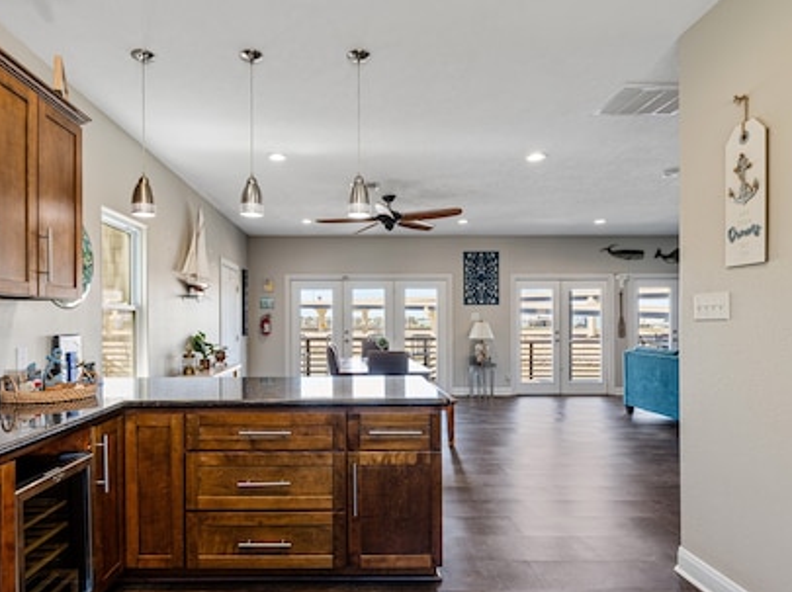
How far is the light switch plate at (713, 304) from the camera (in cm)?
246.7
